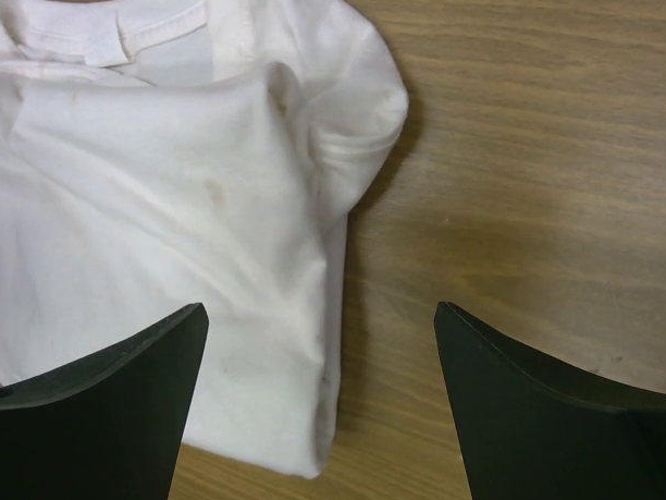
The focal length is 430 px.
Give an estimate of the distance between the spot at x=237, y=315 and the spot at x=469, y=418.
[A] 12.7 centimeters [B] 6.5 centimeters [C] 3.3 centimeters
A
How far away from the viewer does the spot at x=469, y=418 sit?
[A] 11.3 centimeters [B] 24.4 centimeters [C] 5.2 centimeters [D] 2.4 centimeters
A
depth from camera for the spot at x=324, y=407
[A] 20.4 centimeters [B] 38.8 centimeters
A
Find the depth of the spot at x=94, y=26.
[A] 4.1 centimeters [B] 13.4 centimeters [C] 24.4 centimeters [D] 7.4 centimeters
C
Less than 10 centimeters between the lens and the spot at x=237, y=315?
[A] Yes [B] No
B
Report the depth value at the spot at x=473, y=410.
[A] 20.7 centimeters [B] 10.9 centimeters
B
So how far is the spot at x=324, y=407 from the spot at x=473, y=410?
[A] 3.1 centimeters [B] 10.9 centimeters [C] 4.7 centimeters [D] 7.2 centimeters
B
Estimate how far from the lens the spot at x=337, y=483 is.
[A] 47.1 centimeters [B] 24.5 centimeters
B
